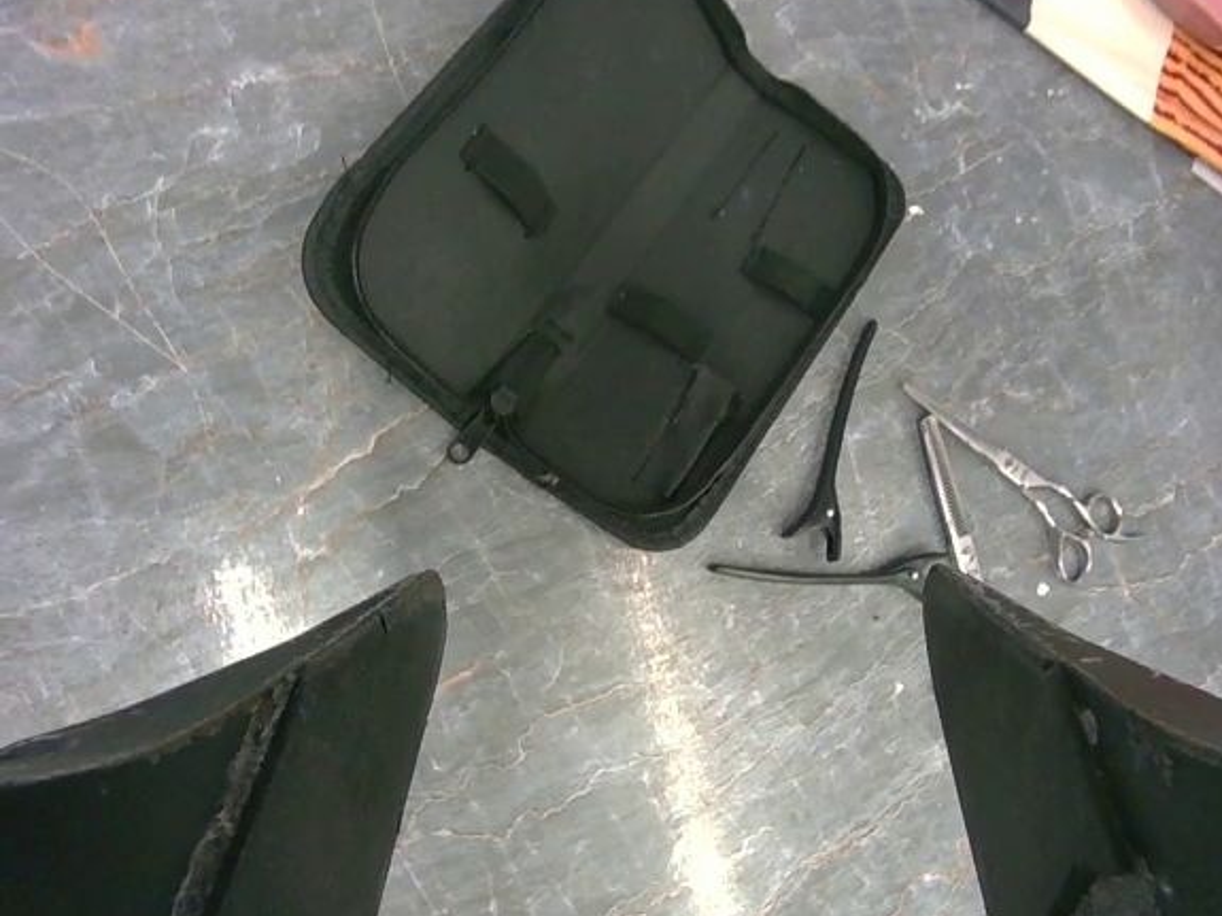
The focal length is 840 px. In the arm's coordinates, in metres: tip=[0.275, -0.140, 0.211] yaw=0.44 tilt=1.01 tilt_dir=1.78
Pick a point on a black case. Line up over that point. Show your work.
Black case: pixel (611, 234)
Where the gripper would land: (523, 572)
Gap right in the image ~ 0.034 m
Gap up in the image ~ 0.143 m
Image right, in the arm's axes = (cos(yaw), sin(yaw)) = (cos(0.44), sin(0.44)) = (0.905, 0.426)
Image up, in the arm's axes = (-sin(yaw), cos(yaw)) = (-0.426, 0.905)
Move = gap right * image right + gap up * image up = 0.034 * (0.905, 0.426) + 0.143 * (-0.426, 0.905) = (-0.030, 0.144) m
New position = tip + move = (0.275, -0.140) + (-0.030, 0.144) = (0.245, 0.004) m
Distance to move = sqrt((-0.030)**2 + 0.144**2) = 0.147 m
Lined up before the move (within 0.02 m)? 0.147 >= 0.02, so no
